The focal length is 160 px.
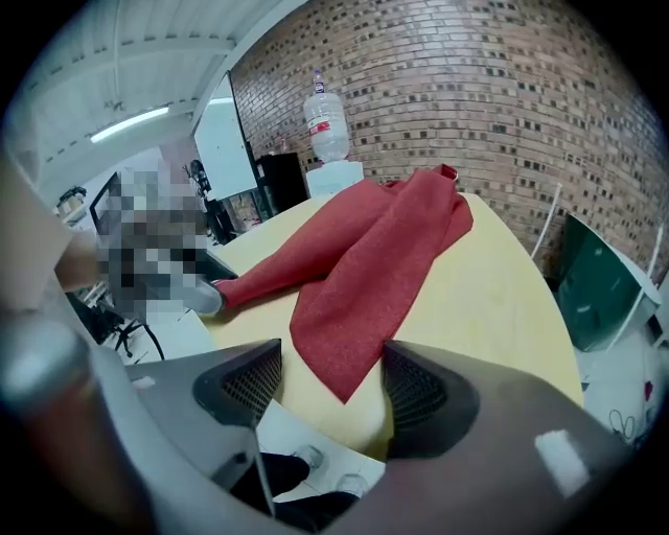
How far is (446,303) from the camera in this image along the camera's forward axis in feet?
0.405

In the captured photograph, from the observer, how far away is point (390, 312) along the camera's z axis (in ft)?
0.413

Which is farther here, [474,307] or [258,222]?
[258,222]

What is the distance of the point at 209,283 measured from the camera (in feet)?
0.484

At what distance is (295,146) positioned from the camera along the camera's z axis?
4.164 ft

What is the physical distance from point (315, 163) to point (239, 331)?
4.991ft

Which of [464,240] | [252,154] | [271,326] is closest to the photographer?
[271,326]

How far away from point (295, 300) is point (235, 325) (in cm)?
7.4

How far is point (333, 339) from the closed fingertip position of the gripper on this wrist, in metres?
0.011

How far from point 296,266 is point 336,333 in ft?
0.249

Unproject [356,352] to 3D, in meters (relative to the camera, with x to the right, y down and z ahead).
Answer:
(0.017, 0.063, 0.106)

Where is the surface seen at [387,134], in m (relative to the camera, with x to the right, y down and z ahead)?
(0.367, -0.903, 0.865)

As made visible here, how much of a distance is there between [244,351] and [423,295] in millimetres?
154

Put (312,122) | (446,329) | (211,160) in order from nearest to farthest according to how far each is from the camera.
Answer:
1. (446,329)
2. (312,122)
3. (211,160)

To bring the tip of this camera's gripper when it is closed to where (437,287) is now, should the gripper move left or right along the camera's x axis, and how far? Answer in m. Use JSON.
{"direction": "right", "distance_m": 0.110}

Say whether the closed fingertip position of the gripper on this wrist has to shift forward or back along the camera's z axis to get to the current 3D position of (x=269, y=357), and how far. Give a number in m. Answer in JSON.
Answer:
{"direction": "back", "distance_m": 0.028}

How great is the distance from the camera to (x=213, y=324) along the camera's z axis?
159 mm

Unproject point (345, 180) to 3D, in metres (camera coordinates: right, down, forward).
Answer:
(0.072, -0.521, 0.888)

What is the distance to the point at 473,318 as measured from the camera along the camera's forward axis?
0.380ft

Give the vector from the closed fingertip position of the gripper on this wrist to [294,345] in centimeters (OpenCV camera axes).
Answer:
(-2.8, 1.7, 2.2)

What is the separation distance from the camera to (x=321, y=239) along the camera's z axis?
15.9 cm

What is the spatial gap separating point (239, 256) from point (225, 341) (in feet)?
0.635

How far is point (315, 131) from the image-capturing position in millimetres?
790

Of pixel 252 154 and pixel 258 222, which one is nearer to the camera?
pixel 252 154

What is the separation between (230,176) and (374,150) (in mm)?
1180

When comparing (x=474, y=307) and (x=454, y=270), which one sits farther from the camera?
(x=454, y=270)

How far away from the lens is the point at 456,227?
8.03 inches
